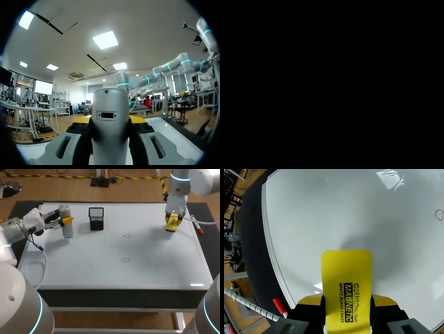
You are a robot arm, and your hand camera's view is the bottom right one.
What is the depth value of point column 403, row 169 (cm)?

14.6 cm.

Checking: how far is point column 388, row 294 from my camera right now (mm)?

148 mm.

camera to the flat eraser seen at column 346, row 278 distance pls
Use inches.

3.5 in.

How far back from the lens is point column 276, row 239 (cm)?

19.3 cm.

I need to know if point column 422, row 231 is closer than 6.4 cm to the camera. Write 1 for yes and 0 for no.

0

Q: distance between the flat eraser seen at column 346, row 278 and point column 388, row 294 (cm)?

10.8 cm.

